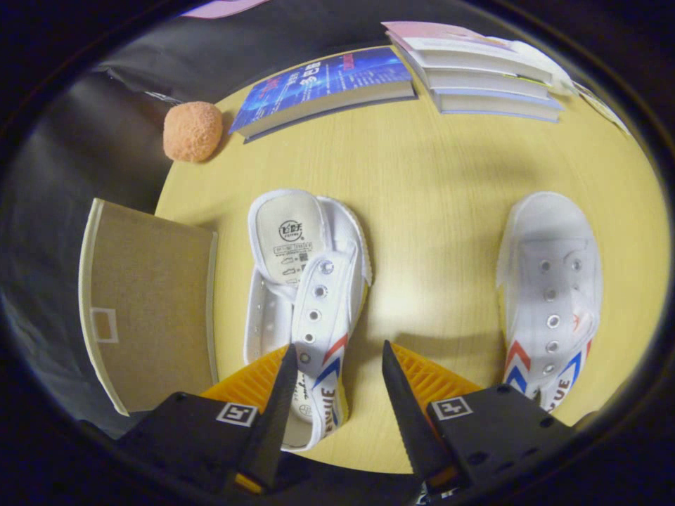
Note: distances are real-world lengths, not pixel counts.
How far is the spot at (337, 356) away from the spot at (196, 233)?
25.1 cm
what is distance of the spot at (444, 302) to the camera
17.3 cm
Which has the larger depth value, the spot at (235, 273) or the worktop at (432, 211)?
the spot at (235, 273)
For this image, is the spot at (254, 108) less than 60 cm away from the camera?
yes
